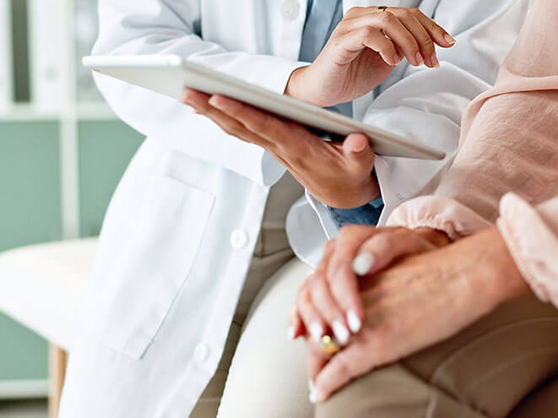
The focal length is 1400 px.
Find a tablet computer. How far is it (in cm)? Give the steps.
Pixel: (259, 97)
Opposite edges: (87, 57), (444, 155)
Size in the image = √((444 − 87)² + (155 − 57)²) = 370 px
True size ≈ 22.6 cm
Distance = focal length × true size / size in the image = 1400 × 22.6 / 370 = 85.5 cm
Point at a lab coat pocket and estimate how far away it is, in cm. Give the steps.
Pixel: (150, 262)
Opposite edges: (116, 350), (182, 182)
Size in the image = √((182 − 116)² + (350 − 182)²) = 180 px
True size ≈ 14.6 cm
Distance = focal length × true size / size in the image = 1400 × 14.6 / 180 = 113.6 cm
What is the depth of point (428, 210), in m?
0.84
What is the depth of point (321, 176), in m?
0.99
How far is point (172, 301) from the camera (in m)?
1.13
